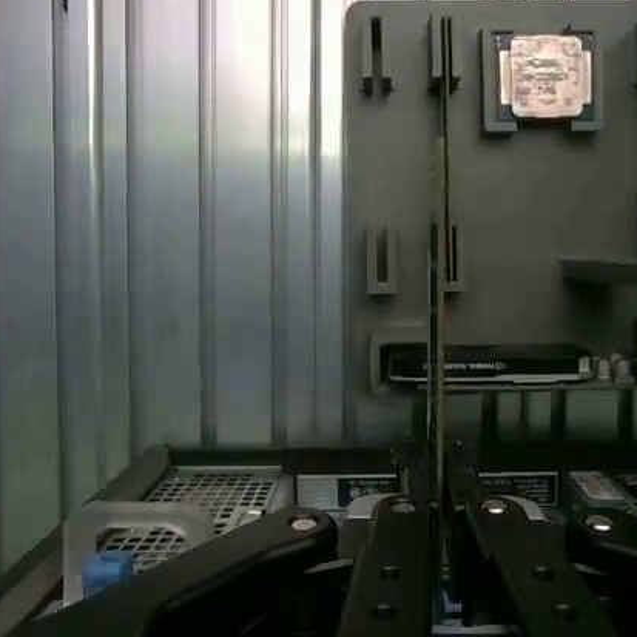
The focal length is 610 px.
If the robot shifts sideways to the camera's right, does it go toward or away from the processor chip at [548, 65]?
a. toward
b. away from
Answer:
a. toward
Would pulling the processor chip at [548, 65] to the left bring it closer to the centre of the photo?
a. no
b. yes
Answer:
b. yes
